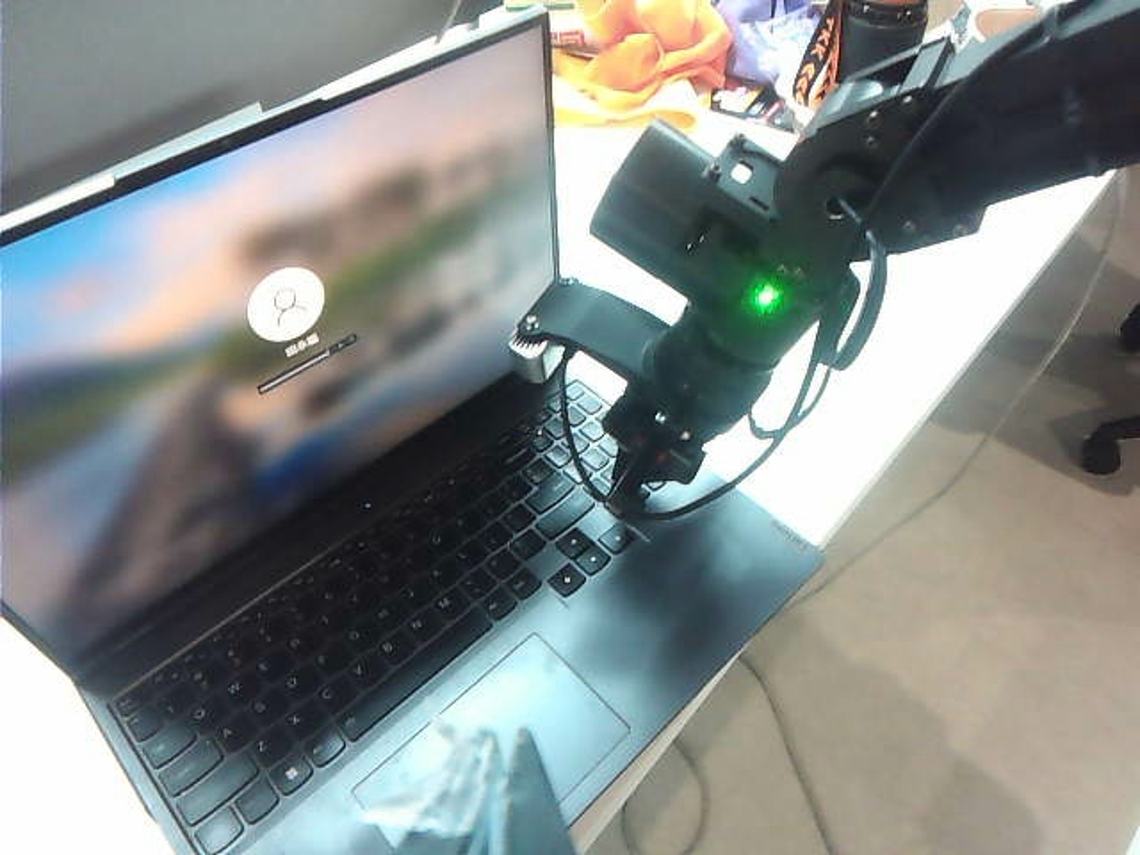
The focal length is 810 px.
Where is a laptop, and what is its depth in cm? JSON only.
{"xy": [307, 538], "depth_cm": 49.6}
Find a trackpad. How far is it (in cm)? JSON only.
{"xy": [531, 690], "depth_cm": 43.4}
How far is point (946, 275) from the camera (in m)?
0.692
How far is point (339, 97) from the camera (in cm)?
36.0
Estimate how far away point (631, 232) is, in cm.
35.8
